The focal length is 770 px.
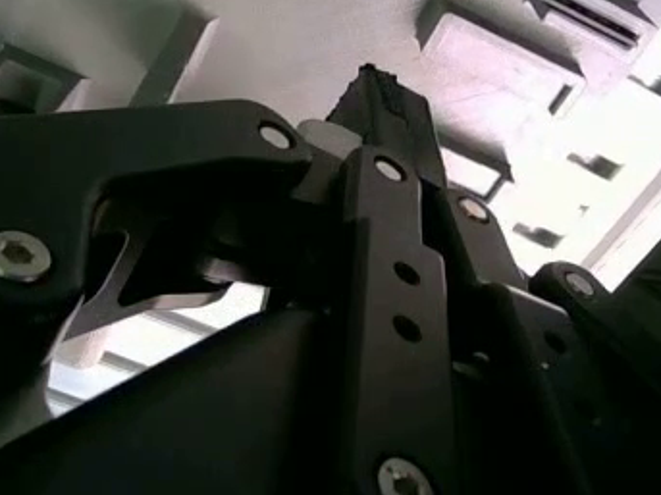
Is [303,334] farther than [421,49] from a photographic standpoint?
No

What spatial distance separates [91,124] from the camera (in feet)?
0.323

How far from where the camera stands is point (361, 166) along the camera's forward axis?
0.395ft

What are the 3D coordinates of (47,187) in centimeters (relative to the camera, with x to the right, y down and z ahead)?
(-3.2, -0.7, 8.5)

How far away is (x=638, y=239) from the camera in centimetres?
32.4

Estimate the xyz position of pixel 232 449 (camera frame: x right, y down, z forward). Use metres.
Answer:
(-0.009, 0.019, 0.073)

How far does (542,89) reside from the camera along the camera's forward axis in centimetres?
26.6

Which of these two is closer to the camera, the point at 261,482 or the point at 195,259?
the point at 261,482

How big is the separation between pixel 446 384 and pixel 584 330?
0.043 meters

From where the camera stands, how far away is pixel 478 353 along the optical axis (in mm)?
104

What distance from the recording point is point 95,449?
0.217 feet

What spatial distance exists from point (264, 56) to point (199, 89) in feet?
0.094

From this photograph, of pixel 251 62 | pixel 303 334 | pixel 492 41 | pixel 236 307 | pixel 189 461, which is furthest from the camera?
pixel 236 307

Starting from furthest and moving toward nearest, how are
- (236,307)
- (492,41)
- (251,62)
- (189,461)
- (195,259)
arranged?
(236,307) > (251,62) > (492,41) > (195,259) > (189,461)

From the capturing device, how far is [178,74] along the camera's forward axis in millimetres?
226

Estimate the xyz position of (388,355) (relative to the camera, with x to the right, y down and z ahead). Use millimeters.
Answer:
(6, 11, 82)

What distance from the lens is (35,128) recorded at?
0.093 meters

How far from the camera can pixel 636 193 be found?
1.017 ft

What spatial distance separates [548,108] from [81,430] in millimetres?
236

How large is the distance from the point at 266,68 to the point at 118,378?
7.56 inches

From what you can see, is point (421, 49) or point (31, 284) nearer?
point (31, 284)

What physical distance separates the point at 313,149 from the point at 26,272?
67 mm
